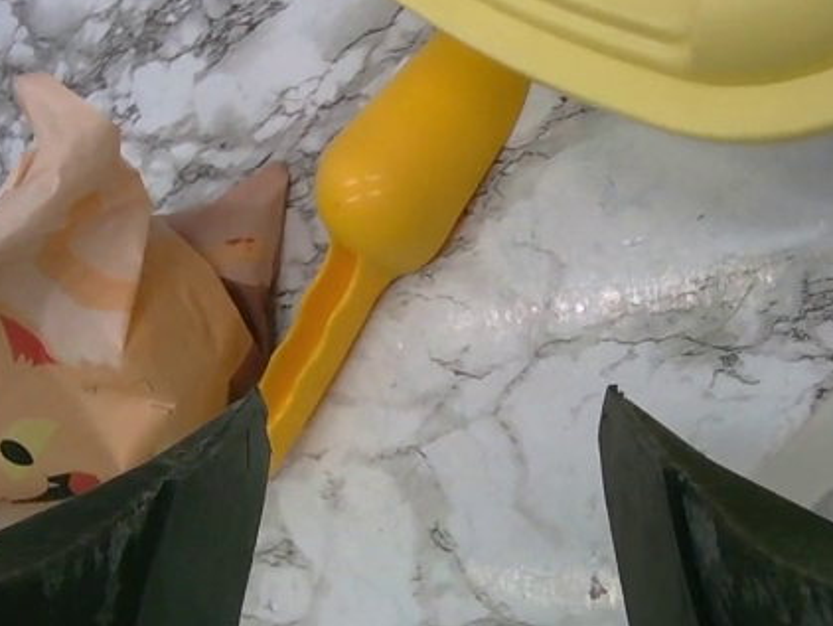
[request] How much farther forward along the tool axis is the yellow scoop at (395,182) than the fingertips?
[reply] about 14.4 cm
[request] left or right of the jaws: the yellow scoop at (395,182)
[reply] left
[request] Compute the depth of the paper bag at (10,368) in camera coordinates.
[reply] about 29.0 cm
